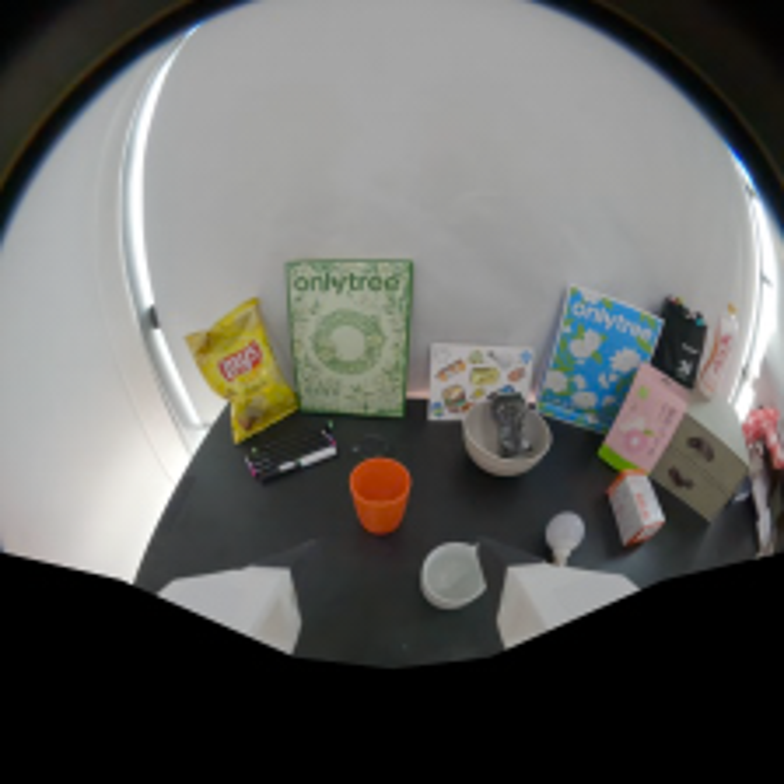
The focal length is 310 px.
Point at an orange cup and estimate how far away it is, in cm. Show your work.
Position in the image: (379, 495)
Opposite edges: (355, 497), (407, 497)
Apparent size = 407 - 355 = 52 px
True size: about 7.2 cm
Distance = focal length * true size / apparent size = 310 * 7.2 / 52 = 42.9 cm
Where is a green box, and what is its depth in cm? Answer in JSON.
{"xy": [348, 337], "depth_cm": 51.1}
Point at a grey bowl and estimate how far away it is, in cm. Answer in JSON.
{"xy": [498, 463], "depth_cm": 41.5}
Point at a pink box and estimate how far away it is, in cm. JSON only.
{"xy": [645, 421], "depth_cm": 40.8}
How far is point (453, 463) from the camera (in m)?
0.496
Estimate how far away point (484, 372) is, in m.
0.560
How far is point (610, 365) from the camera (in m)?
0.468
